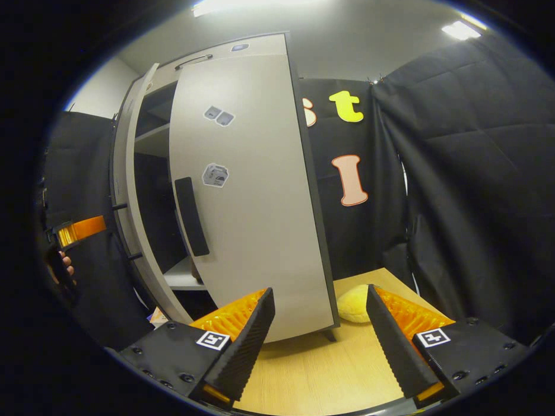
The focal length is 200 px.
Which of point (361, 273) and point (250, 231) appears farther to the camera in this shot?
point (361, 273)

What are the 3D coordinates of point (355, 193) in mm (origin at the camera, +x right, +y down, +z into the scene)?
(423, -94, 964)

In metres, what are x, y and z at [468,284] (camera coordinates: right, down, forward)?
(0.807, 0.392, 0.437)

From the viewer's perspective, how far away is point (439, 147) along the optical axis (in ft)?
1.887

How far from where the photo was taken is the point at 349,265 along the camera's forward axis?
95.7 centimetres

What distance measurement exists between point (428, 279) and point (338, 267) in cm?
50.9

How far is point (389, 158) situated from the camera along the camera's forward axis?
92.7 centimetres

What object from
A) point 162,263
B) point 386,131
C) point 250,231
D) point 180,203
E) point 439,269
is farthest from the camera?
point 386,131

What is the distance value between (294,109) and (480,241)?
86.5 centimetres

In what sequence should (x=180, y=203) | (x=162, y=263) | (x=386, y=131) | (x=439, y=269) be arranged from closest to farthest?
1. (x=180, y=203)
2. (x=162, y=263)
3. (x=439, y=269)
4. (x=386, y=131)

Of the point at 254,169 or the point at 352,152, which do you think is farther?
the point at 352,152

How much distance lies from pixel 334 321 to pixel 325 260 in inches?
8.51

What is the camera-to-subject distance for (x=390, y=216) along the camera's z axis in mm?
929

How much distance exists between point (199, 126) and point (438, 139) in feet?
2.981

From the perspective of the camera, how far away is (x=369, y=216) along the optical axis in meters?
0.979

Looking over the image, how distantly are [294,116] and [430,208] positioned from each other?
2.717 feet

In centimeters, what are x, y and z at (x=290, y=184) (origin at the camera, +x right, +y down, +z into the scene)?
(2.3, -4.9, 34.1)

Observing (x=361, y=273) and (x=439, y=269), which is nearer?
(x=439, y=269)

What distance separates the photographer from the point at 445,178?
1.932ft

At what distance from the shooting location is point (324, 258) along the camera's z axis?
0.371m

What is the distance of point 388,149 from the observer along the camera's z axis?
922 millimetres

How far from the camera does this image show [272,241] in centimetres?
34.4

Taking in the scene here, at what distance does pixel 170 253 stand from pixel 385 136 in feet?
4.146
